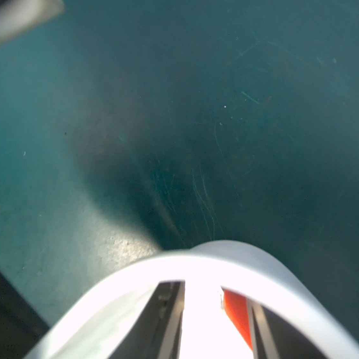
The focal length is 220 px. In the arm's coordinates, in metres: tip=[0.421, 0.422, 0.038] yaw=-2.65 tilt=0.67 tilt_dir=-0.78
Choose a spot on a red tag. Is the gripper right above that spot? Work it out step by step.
Red tag: at (237, 310)
Where the gripper would land: (221, 285)
Offset right in the image ≈ 0.006 m
Offset up in the image ≈ -0.011 m
Image right, in the arm's axes = (cos(yaw), sin(yaw)) = (cos(-2.65), sin(-2.65)) = (-0.882, -0.472)
Image up, in the arm's axes = (-sin(yaw), cos(yaw)) = (0.472, -0.882)
Move = offset right · image right + offset up · image up = 0.006 · (-0.882, -0.472) + (-0.011) · (0.472, -0.882) = (-0.010, 0.007) m
Goal = tip + move = (0.421, 0.422) + (-0.010, 0.007) = (0.411, 0.429) m
Distance to move = √((-0.010)² + 0.007²) = 0.012 m
Lined up (within 0.02 m)? 0.012 < 0.02, so yes
